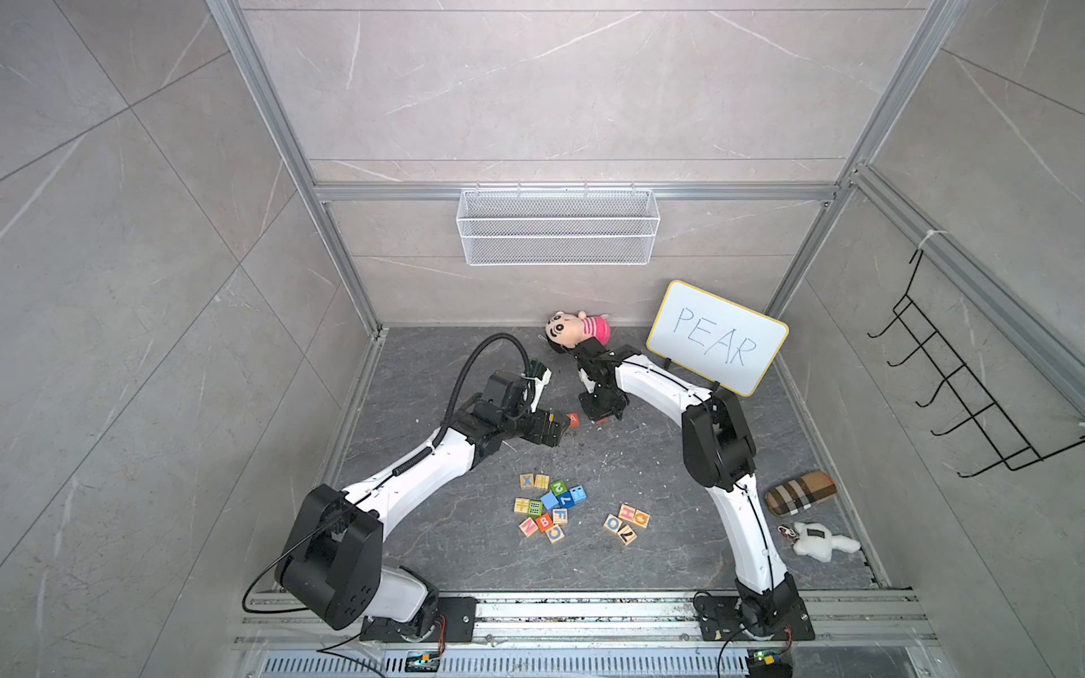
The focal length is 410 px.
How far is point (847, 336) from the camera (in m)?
0.967
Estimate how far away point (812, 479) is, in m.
0.897
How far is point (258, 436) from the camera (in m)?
0.798
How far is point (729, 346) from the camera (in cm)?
103.1
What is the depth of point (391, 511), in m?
0.464
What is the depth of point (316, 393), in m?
0.999
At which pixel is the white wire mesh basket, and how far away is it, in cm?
(492, 234), 95.5 cm
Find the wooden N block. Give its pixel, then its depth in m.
(529, 526), 0.849 m
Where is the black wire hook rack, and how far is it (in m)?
(987, 418), 0.657 m
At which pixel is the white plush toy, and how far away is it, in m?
(815, 542), 0.812 m
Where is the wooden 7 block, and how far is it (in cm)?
(626, 534), 83.8 cm
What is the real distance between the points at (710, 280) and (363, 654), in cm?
114.7
